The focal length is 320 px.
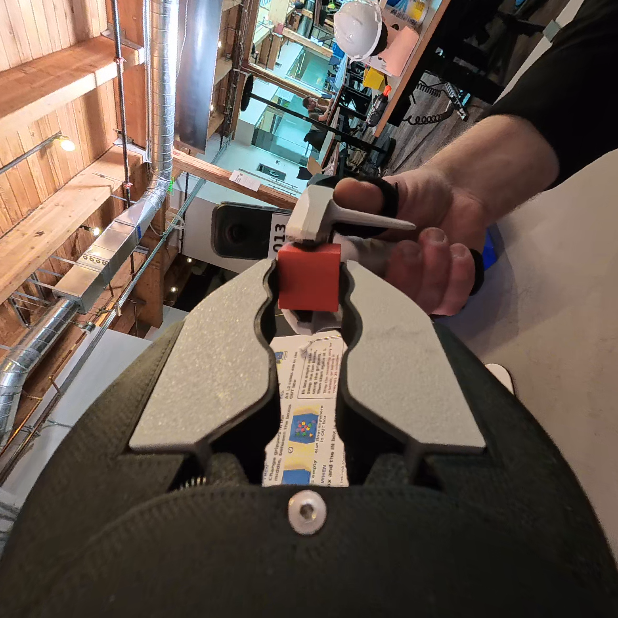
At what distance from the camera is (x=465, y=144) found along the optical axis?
0.244 metres

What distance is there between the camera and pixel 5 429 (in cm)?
279.6

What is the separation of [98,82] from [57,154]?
36.07 inches

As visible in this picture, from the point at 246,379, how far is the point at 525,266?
444mm

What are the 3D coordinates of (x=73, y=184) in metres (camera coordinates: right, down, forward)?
(-2.685, -1.454, 3.588)

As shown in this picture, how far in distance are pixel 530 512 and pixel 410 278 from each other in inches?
6.09

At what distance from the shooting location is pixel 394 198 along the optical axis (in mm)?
201

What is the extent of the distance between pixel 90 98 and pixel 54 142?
2.272ft

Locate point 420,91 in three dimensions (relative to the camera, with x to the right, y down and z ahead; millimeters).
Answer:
(1225, -2385, 3324)

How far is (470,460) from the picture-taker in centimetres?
6.2

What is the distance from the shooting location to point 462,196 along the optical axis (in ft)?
0.762

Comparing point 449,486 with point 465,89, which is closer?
point 449,486

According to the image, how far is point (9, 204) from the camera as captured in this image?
2.930m

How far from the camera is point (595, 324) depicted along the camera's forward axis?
0.307 metres

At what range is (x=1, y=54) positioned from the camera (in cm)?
233.8

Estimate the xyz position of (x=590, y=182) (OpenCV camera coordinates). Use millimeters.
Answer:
(317, -145, 348)

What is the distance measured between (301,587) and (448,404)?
0.044 meters

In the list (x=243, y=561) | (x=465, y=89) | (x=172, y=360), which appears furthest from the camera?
(x=465, y=89)

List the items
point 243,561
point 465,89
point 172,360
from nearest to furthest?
point 243,561 < point 172,360 < point 465,89

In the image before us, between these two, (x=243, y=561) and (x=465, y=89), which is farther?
(x=465, y=89)

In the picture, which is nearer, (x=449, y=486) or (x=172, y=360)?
(x=449, y=486)

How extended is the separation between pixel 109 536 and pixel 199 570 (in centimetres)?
1.5

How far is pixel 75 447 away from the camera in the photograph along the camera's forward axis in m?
0.063
